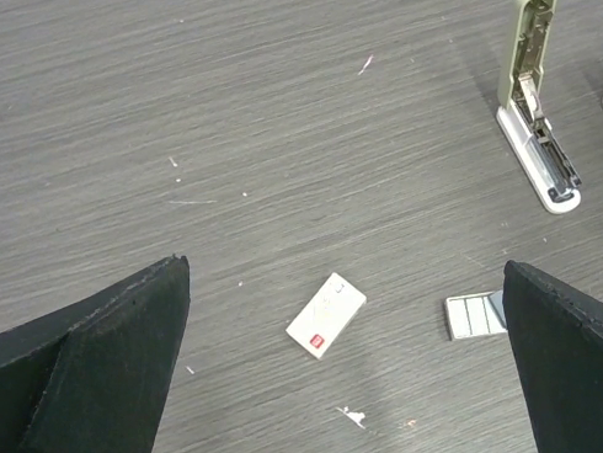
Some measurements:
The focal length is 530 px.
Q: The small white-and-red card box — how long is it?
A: 0.054 m
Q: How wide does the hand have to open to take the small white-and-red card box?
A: 0.031 m
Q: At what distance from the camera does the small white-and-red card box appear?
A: 0.377 m
